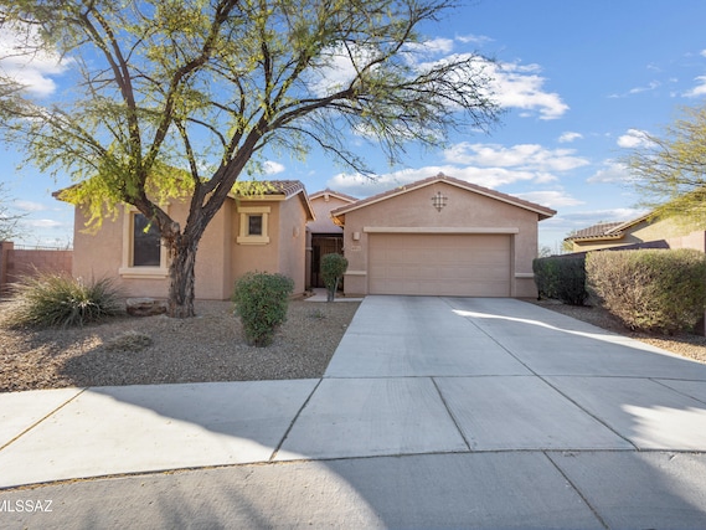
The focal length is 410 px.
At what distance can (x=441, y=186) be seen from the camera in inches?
589

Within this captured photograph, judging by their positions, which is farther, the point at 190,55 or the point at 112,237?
the point at 112,237

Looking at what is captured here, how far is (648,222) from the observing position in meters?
19.5

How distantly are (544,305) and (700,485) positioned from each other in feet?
33.5

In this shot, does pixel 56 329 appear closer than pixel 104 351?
No

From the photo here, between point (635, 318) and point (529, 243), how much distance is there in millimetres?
6794

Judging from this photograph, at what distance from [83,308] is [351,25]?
7.24m

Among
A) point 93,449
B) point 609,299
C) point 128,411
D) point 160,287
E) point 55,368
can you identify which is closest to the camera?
point 93,449

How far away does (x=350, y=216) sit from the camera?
15.3 metres

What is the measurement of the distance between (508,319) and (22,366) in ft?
30.3

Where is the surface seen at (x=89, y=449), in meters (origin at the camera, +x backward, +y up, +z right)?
(-3.31, -1.50, -2.13)

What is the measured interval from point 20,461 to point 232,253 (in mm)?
10057

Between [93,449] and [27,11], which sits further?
[27,11]

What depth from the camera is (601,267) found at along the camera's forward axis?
8.83 m

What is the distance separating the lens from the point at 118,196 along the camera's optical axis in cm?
729

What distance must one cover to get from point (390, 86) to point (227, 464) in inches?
260

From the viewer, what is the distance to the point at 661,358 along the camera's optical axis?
654 cm

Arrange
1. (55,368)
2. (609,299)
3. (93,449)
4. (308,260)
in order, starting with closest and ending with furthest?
1. (93,449)
2. (55,368)
3. (609,299)
4. (308,260)

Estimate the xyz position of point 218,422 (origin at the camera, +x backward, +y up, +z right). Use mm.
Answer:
(-3849, -1475, -1257)

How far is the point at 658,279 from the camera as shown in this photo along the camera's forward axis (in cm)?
770

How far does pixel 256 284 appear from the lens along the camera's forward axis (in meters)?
6.27

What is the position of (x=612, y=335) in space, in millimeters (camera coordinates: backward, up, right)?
(-8205, -1377, 5040)

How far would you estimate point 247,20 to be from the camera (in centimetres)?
717
